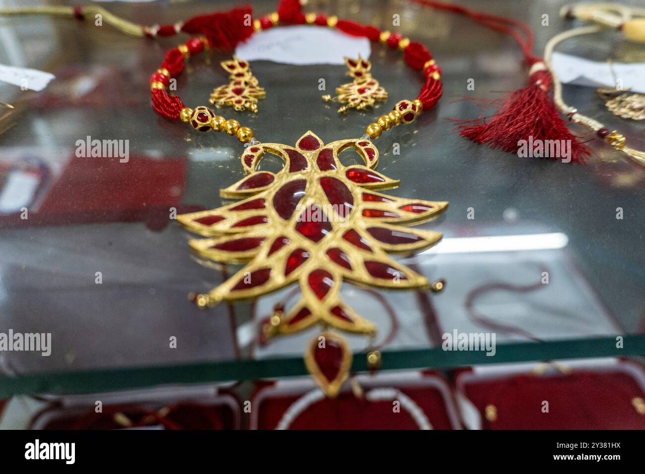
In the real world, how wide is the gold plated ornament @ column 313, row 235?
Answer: 0.091 meters
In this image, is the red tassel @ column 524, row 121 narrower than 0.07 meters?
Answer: yes
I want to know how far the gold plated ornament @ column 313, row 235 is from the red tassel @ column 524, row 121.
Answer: 0.108 meters
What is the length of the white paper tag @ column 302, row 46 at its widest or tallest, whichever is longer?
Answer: 0.066 meters
